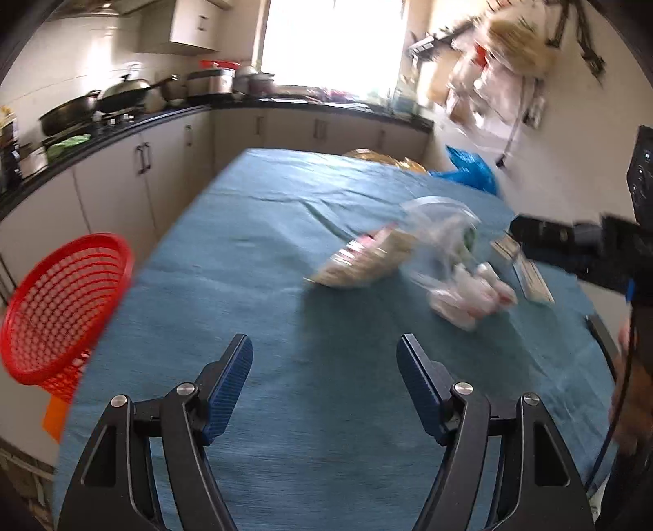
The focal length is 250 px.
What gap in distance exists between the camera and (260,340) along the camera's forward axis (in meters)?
0.163

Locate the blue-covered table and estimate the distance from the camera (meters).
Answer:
(244, 228), 0.263 meters

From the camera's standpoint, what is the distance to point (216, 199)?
304 millimetres

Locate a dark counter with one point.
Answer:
[122,135]

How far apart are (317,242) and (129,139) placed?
3.226ft

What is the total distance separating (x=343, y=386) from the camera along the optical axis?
146 millimetres

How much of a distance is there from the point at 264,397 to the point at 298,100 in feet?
5.646

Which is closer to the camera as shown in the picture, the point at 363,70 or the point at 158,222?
the point at 158,222

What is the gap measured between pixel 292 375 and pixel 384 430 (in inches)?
2.64

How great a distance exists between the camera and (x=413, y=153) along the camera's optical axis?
4.797ft

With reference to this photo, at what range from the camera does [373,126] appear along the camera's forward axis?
1373 mm

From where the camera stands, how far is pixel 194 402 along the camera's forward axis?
0.215 feet

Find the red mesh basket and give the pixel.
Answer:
[61,302]

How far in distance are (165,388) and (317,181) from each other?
368 millimetres

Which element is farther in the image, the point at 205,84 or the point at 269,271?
the point at 205,84

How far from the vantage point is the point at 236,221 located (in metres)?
0.271

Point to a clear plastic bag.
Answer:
(441, 228)

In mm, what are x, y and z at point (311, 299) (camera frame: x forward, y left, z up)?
(199, 11, -22)

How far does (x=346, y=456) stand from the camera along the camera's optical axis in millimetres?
111

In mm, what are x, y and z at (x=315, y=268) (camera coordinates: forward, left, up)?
(229, 9, 3)

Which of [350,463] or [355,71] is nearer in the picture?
[350,463]

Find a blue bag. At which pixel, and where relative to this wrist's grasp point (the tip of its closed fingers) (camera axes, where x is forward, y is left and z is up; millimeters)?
(469, 172), offset (663, -554, 416)

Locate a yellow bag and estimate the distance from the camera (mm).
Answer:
(379, 157), 1010 mm
